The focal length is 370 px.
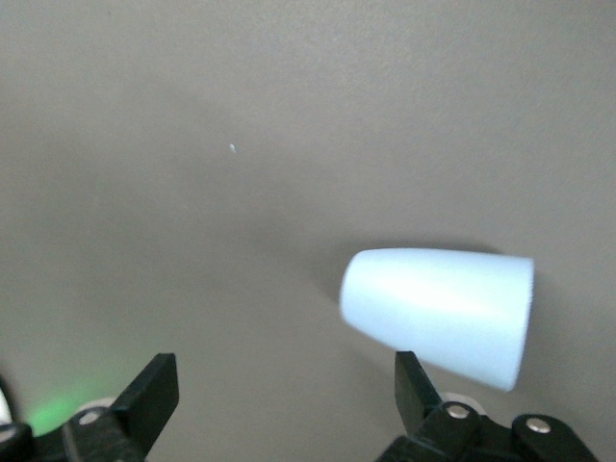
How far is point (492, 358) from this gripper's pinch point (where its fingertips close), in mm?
111

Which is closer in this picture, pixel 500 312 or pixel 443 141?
pixel 500 312

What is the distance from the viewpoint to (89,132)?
0.391 m

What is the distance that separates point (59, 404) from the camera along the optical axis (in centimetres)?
48.1

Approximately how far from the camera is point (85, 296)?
430 mm

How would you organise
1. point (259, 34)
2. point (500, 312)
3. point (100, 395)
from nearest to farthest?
point (500, 312)
point (259, 34)
point (100, 395)

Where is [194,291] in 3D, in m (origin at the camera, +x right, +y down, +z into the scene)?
(-0.114, 0.055, 0.367)

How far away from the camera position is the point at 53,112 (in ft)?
1.336

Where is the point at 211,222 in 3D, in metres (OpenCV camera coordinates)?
(-0.093, -0.012, 0.348)

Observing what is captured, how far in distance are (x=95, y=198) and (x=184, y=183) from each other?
0.404ft

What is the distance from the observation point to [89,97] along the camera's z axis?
38.4 centimetres

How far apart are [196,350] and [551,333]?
311 millimetres

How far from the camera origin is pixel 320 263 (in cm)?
31.2

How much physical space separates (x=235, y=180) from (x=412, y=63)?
171mm

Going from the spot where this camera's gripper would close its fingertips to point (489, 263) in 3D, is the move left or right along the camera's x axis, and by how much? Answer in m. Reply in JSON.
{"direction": "right", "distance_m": 0.114}

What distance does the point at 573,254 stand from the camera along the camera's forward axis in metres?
0.242

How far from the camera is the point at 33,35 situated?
1.318ft

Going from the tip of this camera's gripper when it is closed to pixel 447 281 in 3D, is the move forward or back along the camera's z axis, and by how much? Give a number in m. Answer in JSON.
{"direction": "forward", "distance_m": 0.049}

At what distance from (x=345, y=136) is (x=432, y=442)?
0.235 metres

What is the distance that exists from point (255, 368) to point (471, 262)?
0.226 m

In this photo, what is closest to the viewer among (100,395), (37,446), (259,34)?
(37,446)

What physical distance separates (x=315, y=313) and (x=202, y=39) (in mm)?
257

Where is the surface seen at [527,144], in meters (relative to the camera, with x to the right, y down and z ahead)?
(0.142, -0.059, 0.243)

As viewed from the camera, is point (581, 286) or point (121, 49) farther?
point (121, 49)

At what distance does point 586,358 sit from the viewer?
0.248 meters

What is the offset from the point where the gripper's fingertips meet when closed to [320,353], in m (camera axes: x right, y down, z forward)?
(0.018, 0.041, 0.160)

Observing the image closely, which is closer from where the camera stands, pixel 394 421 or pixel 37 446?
pixel 37 446
